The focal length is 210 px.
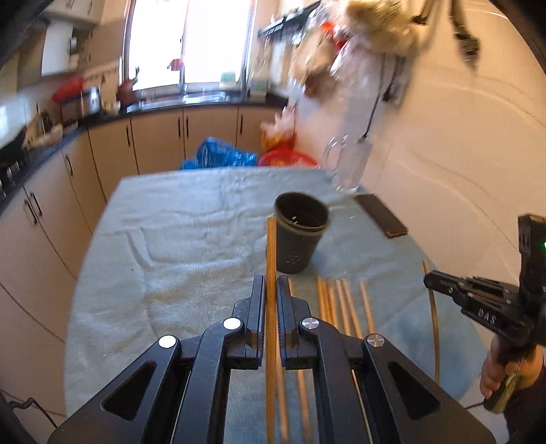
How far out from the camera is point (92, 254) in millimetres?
271

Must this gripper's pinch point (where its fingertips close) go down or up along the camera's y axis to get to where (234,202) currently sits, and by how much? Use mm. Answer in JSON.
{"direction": "up", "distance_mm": 90}

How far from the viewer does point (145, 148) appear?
115.9cm

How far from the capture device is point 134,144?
43.52 inches

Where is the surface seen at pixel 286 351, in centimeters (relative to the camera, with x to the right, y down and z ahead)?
(0.6, 4.6, 6.9)

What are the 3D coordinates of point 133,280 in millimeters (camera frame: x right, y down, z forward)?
(-208, 80, 259)

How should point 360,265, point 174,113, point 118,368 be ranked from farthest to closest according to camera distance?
point 174,113 → point 360,265 → point 118,368

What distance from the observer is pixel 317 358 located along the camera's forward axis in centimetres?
6.4

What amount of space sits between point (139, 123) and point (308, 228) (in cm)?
136.3

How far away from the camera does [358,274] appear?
0.335 meters

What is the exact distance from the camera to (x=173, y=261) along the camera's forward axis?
0.991 feet

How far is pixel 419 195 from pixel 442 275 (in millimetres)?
463

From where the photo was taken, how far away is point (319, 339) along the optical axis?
0.069m

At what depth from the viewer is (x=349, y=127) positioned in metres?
0.763

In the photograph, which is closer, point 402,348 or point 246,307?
point 246,307

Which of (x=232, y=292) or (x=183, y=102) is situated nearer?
(x=232, y=292)

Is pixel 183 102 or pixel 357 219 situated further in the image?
pixel 183 102

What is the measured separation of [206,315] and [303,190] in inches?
15.08

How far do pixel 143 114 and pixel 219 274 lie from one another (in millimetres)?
1292

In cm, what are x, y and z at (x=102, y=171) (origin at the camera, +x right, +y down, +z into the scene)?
(-122.8, -40.6, 111.4)

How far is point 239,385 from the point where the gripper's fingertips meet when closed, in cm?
15.5

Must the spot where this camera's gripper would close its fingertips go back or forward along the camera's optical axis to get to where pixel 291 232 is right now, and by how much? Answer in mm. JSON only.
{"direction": "forward", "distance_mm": 132}

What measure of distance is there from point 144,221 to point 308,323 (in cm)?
38.9

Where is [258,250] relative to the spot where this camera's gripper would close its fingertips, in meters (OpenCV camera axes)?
(-0.021, 0.003, 0.218)

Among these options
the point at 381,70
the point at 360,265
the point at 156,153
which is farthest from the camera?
the point at 156,153

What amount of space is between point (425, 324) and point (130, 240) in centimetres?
53.9

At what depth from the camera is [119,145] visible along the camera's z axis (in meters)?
1.064
